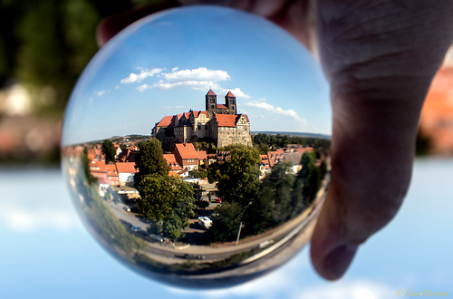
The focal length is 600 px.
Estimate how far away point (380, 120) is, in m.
0.192
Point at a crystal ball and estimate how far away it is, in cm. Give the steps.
Position in the image: (200, 145)
Opposite edges: (184, 286), (214, 6)
Size in the image = √((214 - 184)² + (286 - 6)²) = 282 px
Real size ≈ 8.0 cm
Distance = focal length × real size / size in the image = 600 × 8.0 / 282 = 17.0 cm
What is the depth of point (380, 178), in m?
0.196
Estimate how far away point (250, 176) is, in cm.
16.6
